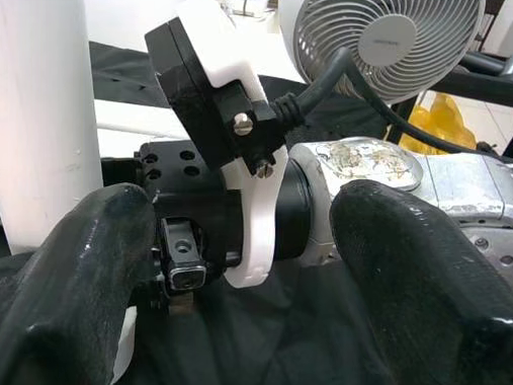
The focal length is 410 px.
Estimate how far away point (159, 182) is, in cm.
15.8
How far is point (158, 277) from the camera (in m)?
0.155
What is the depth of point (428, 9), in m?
0.508
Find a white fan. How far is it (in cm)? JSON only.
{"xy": [385, 27], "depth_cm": 51.9}
